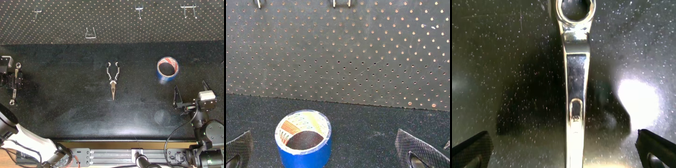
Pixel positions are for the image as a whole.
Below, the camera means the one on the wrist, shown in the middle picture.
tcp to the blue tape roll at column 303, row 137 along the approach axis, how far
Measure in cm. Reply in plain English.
Moving straight along its axis, the tool tip reaches the level of the blue tape roll at column 303, row 137 after 13cm.

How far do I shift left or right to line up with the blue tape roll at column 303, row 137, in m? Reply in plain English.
The sideways correction needed to align the end effector with the blue tape roll at column 303, row 137 is 0.04m left.

